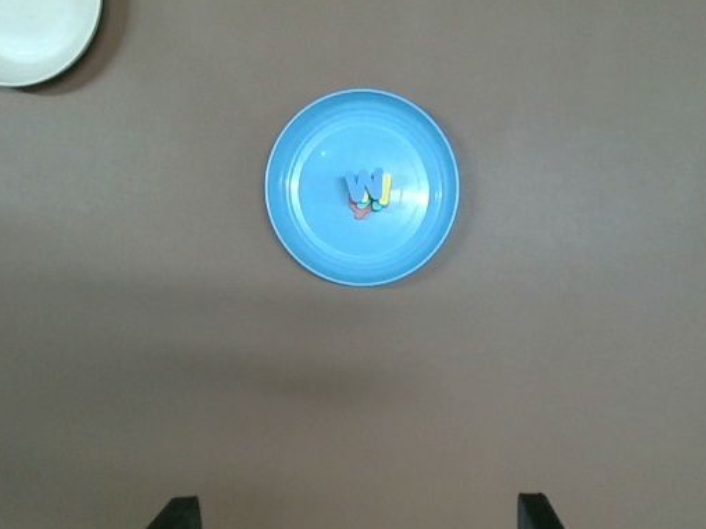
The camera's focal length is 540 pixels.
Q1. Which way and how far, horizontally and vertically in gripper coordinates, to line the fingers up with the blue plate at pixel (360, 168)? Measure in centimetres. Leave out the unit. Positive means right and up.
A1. [-2.3, 15.6]

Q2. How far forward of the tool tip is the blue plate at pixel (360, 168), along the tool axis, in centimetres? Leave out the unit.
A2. 41.9

